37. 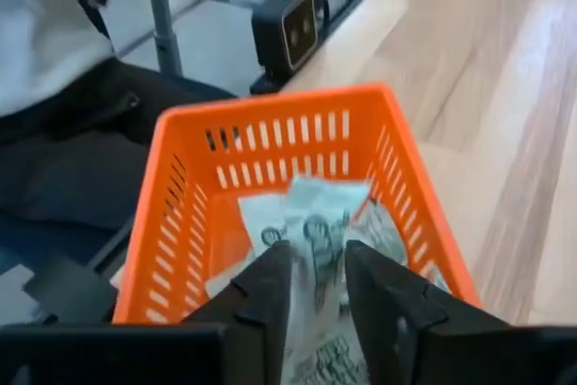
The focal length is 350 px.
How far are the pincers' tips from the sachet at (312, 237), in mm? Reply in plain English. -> 25 millimetres in a straight line.
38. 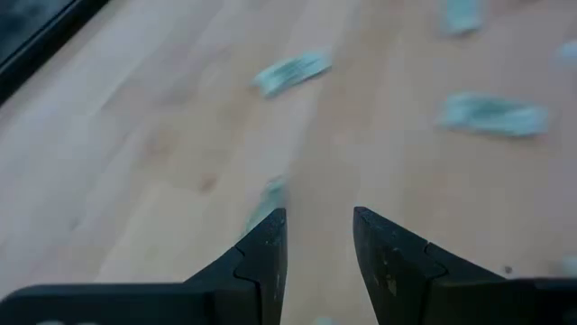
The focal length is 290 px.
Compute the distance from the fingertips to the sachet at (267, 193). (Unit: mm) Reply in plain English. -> The sachet at (267, 193) is 93 millimetres away.
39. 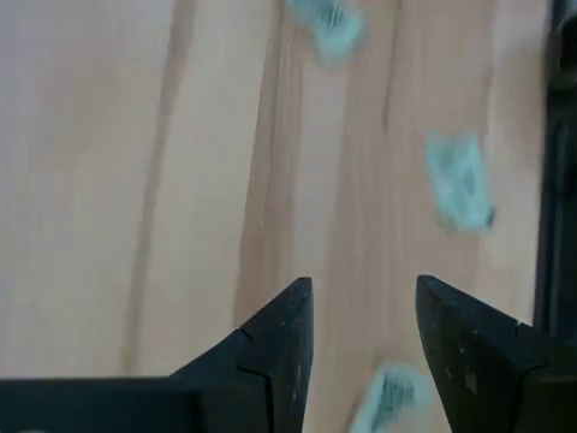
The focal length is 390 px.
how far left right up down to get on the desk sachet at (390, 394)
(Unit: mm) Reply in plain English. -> 26 millimetres right and 113 millimetres down in the end effector's frame.
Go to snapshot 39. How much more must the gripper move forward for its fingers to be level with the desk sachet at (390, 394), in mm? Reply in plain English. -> 77 millimetres forward.
